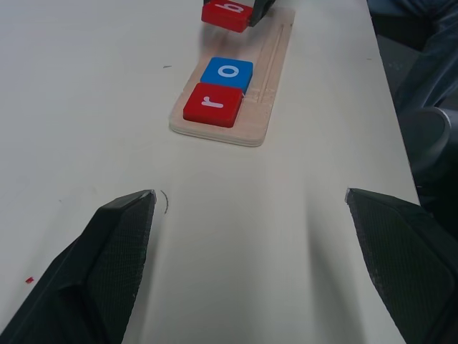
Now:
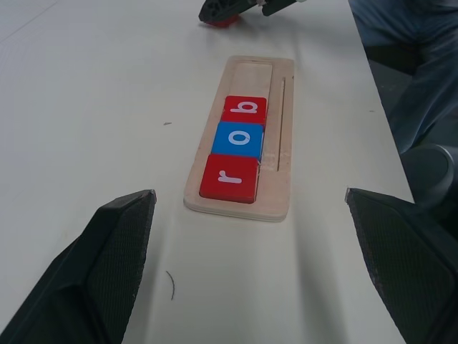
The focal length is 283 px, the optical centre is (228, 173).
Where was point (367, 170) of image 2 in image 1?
[353, 112]
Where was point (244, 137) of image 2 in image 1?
[233, 71]
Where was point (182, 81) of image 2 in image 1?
[178, 25]
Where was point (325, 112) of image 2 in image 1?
[319, 59]
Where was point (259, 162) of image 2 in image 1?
[243, 94]
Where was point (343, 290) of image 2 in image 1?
[316, 212]
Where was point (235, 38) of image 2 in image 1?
out of view
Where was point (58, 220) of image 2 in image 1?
[50, 141]
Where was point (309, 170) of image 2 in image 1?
[296, 109]
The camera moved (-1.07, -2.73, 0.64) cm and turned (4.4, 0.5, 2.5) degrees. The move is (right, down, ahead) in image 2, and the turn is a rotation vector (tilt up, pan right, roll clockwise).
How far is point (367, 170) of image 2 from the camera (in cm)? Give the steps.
Match in image 1: (353, 112)
Lens distortion: small
With the camera's turn undone = (353, 112) rotated by (-4.4, -0.5, -2.5) degrees = (346, 129)
Disparity in y = 129 - 170 = -41 px
Pixels from centre = 129 - 173 = -44 px
Depth = (focal length * move down - pixels from centre * move ahead) / disparity = (283 * (-2.73) - (-44) * 0.64) / (-41) = (-772.59 - (-28.16)) / (-41) = -744.43 / (-41) = 18.2 cm
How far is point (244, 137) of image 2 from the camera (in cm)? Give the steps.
Match in image 1: (233, 71)
Lens distortion: small
With the camera's turn undone = (233, 71) rotated by (-4.4, -0.5, -2.5) degrees = (227, 95)
Disparity in y = 95 - 137 = -42 px
Pixels from centre = 95 - 173 = -78 px
Depth = (focal length * move down - pixels from centre * move ahead) / disparity = (283 * (-2.73) - (-78) * 0.64) / (-42) = (-772.59 - (-49.92)) / (-42) = -722.67 / (-42) = 17.2 cm
